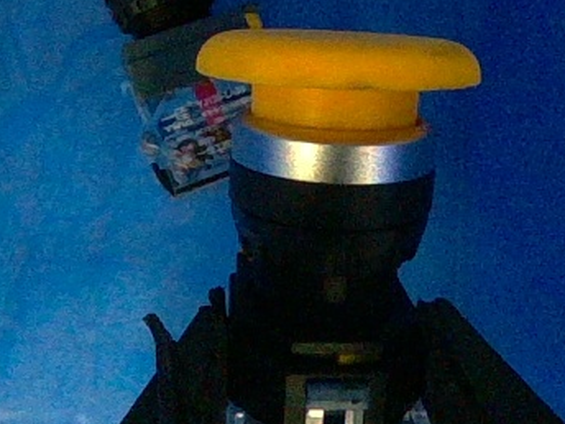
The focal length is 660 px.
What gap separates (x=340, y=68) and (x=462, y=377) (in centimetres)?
4.1

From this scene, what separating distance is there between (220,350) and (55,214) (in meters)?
0.098

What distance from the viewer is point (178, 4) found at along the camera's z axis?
141mm

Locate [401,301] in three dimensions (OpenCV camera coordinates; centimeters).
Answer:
(1.7, 1.3, 9.7)

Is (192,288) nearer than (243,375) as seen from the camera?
No

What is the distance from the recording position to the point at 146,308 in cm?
17.2

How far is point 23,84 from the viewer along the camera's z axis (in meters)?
0.165

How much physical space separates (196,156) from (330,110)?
71mm

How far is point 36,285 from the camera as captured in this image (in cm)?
16.7

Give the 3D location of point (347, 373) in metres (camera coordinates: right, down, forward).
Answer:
(0.009, 0.022, 0.089)

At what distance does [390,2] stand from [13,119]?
0.344 feet

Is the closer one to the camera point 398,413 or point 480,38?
point 398,413

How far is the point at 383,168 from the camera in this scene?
0.084 m

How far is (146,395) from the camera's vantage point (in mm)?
78

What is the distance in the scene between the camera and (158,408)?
0.076 m

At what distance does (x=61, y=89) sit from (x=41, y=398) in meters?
0.079

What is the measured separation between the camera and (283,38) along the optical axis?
0.268ft

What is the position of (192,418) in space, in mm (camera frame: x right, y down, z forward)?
(-10, 23, 75)

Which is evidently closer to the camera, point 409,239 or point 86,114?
point 409,239

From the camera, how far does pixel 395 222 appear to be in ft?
0.287

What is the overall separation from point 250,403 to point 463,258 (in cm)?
10.5
